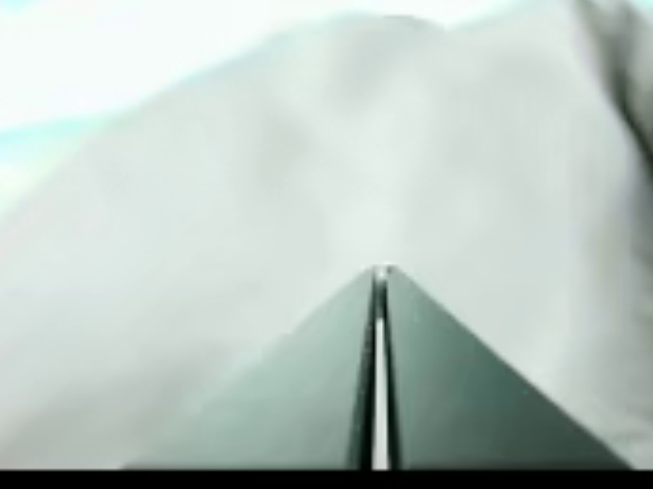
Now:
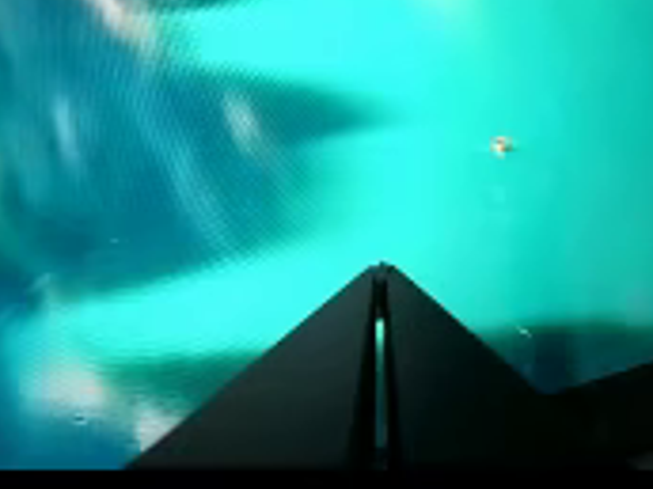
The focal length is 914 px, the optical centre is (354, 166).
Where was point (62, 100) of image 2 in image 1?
out of view
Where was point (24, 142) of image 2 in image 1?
out of view
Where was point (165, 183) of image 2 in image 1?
out of view
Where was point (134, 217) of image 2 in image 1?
out of view
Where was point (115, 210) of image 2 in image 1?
out of view
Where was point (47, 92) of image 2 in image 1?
out of view
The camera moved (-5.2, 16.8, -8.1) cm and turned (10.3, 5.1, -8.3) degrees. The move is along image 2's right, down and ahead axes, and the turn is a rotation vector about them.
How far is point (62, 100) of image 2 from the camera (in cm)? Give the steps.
In image 1: out of view, so can't triangulate
Depth ≈ 30.7 cm
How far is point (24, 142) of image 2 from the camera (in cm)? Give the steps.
In image 1: out of view, so can't triangulate
Depth ≈ 30.3 cm
